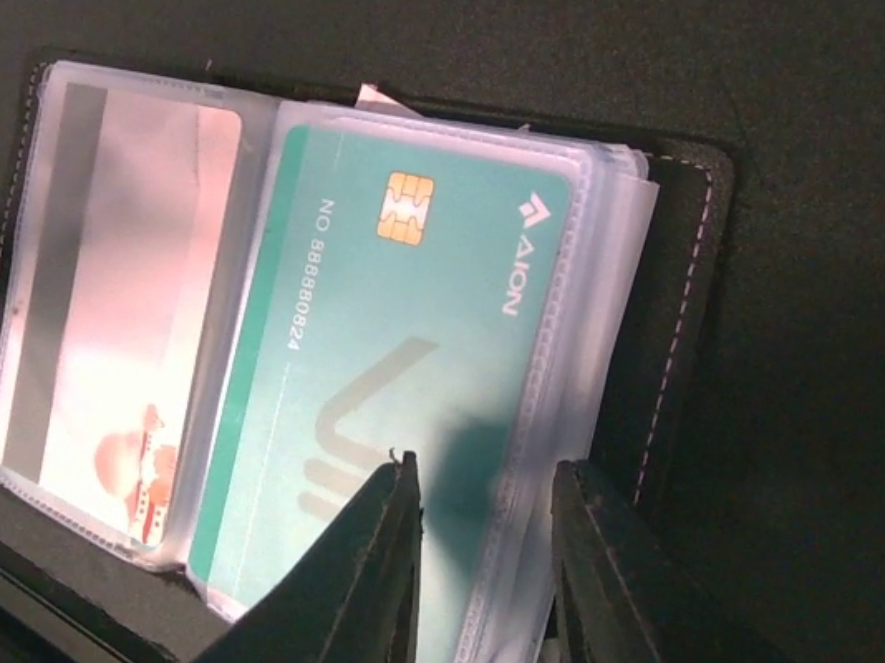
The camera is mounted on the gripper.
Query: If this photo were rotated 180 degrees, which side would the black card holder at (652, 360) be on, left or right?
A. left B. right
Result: A
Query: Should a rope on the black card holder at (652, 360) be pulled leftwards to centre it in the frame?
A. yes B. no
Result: A
